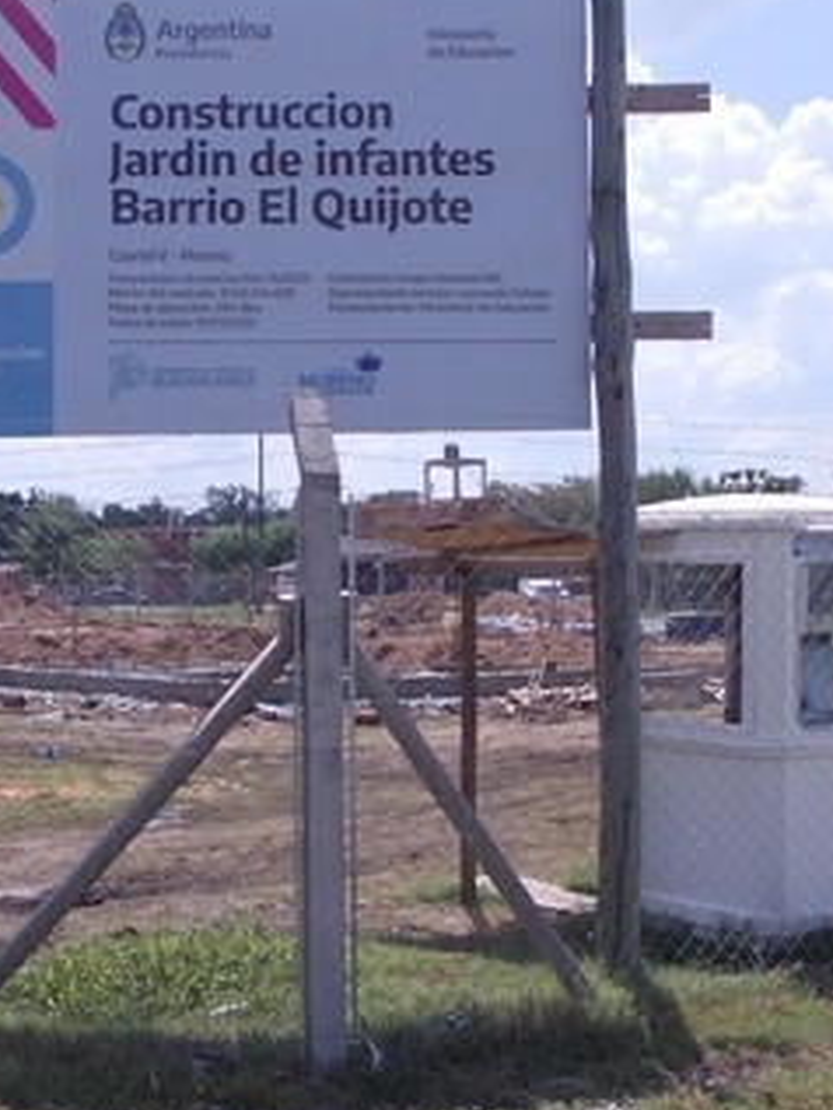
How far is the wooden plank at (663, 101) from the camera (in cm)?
834.4
